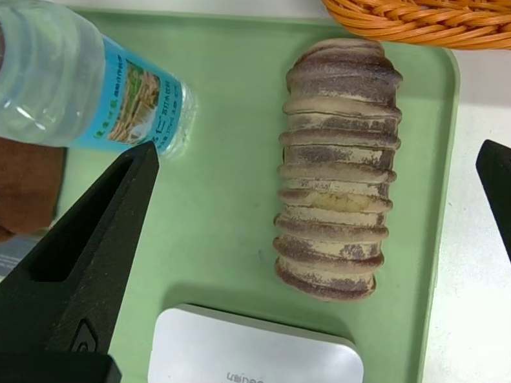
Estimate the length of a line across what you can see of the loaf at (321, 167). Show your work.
Real size ≈ 6.6 cm
Edges: (281, 163), (396, 175)
Size in pixels = sqrt((396 - 281)^2 + (175 - 163)^2) = 116 px
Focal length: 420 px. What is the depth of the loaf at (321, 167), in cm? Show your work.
Distance from the camera = focal length * real size / size in pixels = 420 * 6.6 / 116 = 23.9 cm
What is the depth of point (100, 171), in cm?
30.4
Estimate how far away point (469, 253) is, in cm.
25.8
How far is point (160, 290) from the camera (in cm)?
28.9
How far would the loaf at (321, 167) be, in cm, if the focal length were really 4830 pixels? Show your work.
Distance from the camera = focal length * real size / size in pixels = 4830 * 6.6 / 116 = 274.8 cm
